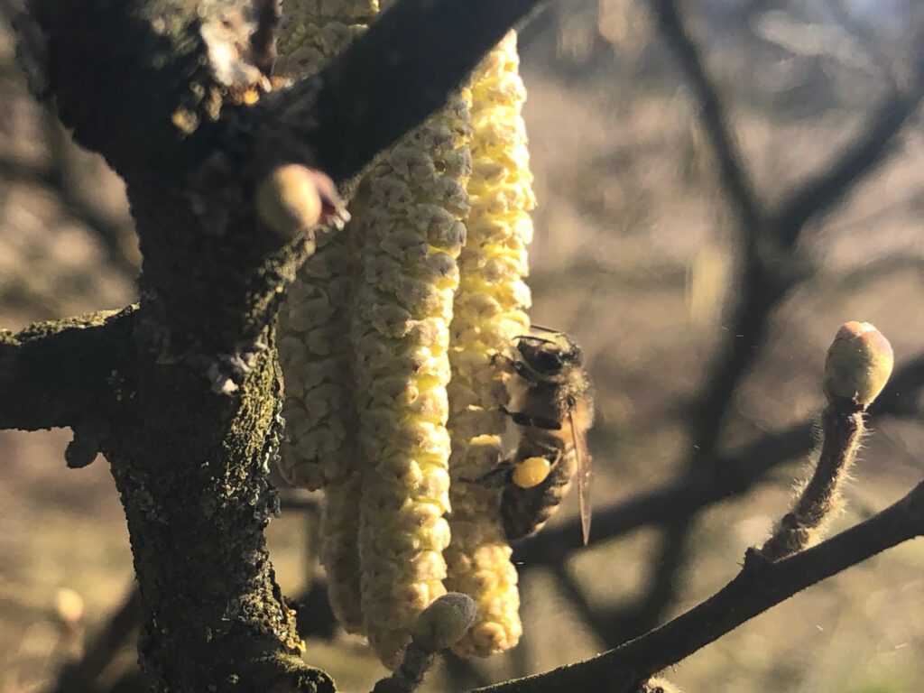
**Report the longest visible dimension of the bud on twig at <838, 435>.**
1.7 cm

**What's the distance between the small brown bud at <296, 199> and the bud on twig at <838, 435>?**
4.0 cm

